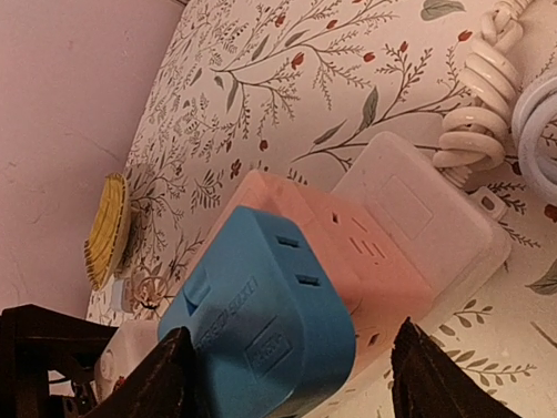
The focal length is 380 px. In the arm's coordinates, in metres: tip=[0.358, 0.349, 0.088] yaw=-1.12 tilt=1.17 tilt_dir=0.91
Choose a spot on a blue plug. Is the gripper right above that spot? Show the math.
Blue plug: at (261, 322)
Spot straight below the gripper: (295, 346)
Gap right in the image ≈ 0.010 m (measured in the arm's xy plane; from this camera angle, the point appears left of the landing spot)
Gap up in the image ≈ 0.005 m
Image right, in the arm's axes = (cos(yaw), sin(yaw)) = (cos(-1.12), sin(-1.12)) = (0.436, -0.900)
Image up, in the arm's axes = (-sin(yaw), cos(yaw)) = (0.900, 0.436)
Move = gap right * image right + gap up * image up = 0.010 * (0.436, -0.900) + 0.005 * (0.900, 0.436) = (0.009, -0.007) m
Goal = tip + move = (0.358, 0.349) + (0.009, -0.007) = (0.367, 0.342) m
Length of the move = sqrt(0.009^2 + (-0.007)^2) = 0.011 m
Lined up (within 0.02 m)? 0.011 < 0.02, so yes
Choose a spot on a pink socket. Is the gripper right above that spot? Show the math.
Pink socket: at (346, 246)
Spot straight below the gripper: (295, 346)
Gap right in the image ≈ 0.006 m
Gap up in the image ≈ 0.030 m
Image right, in the arm's axes = (cos(yaw), sin(yaw)) = (cos(-1.12), sin(-1.12)) = (0.436, -0.900)
Image up, in the arm's axes = (-sin(yaw), cos(yaw)) = (0.900, 0.436)
Move = gap right * image right + gap up * image up = 0.006 * (0.436, -0.900) + 0.030 * (0.900, 0.436) = (0.030, 0.008) m
Goal = tip + move = (0.358, 0.349) + (0.030, 0.008) = (0.388, 0.357) m
Length of the move = sqrt(0.030^2 + 0.008^2) = 0.031 m
Lined up (within 0.02 m)? 0.031 >= 0.02, so no
